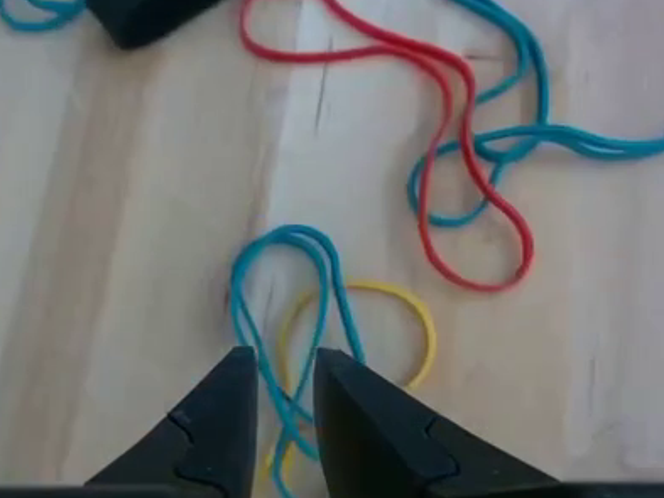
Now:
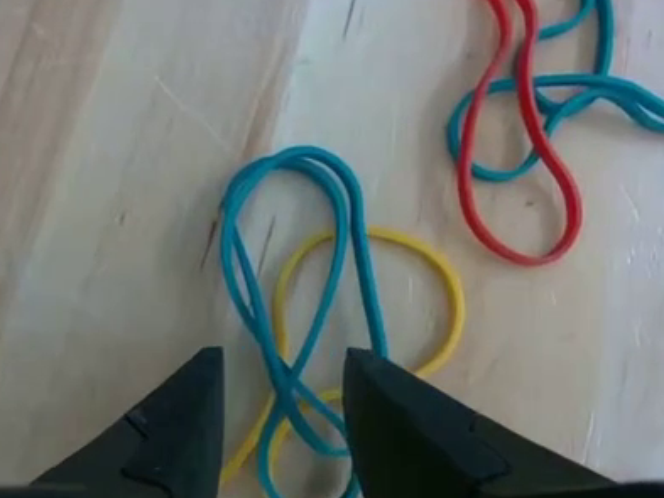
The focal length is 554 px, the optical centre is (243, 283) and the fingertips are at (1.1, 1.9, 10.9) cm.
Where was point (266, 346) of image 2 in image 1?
[271, 383]
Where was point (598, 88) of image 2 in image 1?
[539, 135]
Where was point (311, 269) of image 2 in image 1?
[304, 320]
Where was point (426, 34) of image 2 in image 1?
[383, 115]
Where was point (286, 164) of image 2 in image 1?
[278, 240]
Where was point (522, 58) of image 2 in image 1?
[464, 123]
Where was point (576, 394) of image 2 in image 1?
[547, 398]
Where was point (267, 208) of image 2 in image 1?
[266, 278]
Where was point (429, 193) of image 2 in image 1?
[397, 246]
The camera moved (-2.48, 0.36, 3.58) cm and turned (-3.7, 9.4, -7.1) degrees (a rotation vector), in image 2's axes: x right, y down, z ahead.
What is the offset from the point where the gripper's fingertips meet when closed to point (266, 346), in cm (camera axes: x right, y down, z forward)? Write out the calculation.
Same point in image 1: (271, 383)
Lens distortion: small
Without the rotation = (271, 383) rotated by (3.7, -9.4, 7.1) degrees = (170, 344)
Shift in x = 170 - 266 = -96 px
Pixels from centre = 170 - 243 = -73 px
Depth = (focal length * move right - pixels from centre * move ahead) / shift = (554 * (-2.48) - (-73) * 3.58) / (-96) = (-1373.92 - (-261.34)) / (-96) = -1112.58 / (-96) = 11.6 cm
Right of the camera = (x - centre x) * depth / focal length = (266 - 243) * 11.6 / 554 = 0.5 cm
Down from the camera = (y - centre y) * depth / focal length = (346 - 283) * 11.6 / 554 = 1.3 cm
Offset = (right, down, depth) - fingertips = (0.5, 1.3, 11.6) - (1.1, 1.9, 10.9) = (-0.6, -0.6, 0.7) cm
Between the fingers? maybe
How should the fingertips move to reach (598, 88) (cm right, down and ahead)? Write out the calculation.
Same point in image 1: (539, 135)
Lens distortion: small
Without the rotation = (539, 135) rotated by (3.7, -9.4, 7.1) degrees = (451, 139)
Shift in x = 451 - 598 = -147 px
Pixels from centre = 451 - 243 = 208 px
Depth = (focal length * move right - pixels from centre * move ahead) / shift = (554 * (-2.48) - 208 * 3.58) / (-147) = (-1373.92 - 744.64) / (-147) = -2118.56 / (-147) = 14.4 cm
Right of the camera ≈ 9.4 cm
Down from the camera ≈ -5.1 cm
Offset = (right, down, depth) - fingertips = (9.4, -5.1, 14.4) - (1.1, 1.9, 10.9) = (8.3, -7.0, 3.5) cm
Between the fingers? no
